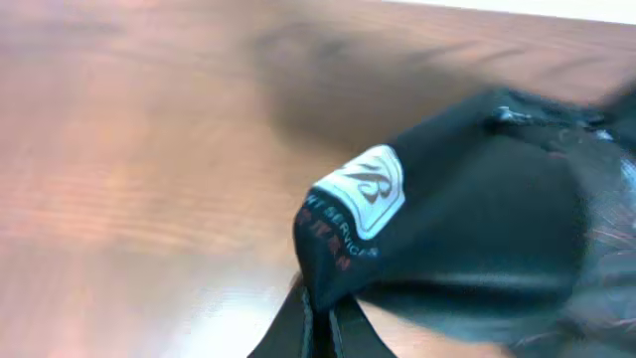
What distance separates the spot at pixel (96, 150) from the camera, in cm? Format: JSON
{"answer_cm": 36.5}
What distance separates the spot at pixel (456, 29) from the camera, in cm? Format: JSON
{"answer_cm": 45.0}
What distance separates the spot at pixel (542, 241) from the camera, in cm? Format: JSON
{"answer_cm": 34.6}
